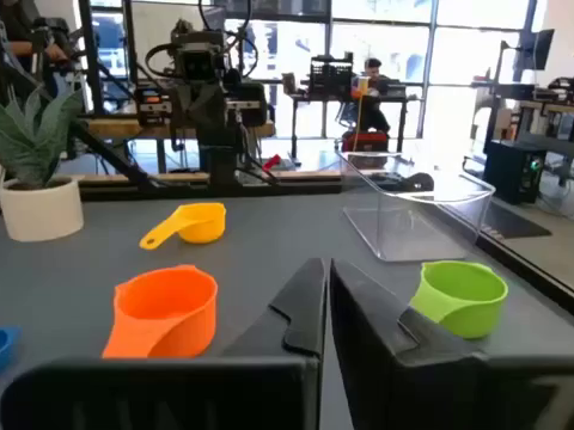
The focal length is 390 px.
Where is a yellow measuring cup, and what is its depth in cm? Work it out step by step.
Position in the image: (195, 221)
Edge pixels: (154, 228), (225, 220)
Size in the image = sqrt((225 - 154)^2 + (228 - 220)^2) = 71 px
Actual size ≈ 10.5 cm
Distance from the camera = focal length * actual size / size in the image = 390 * 10.5 / 71 = 57.7 cm
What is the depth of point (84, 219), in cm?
66.0
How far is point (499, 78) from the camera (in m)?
4.31
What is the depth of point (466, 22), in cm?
441.4
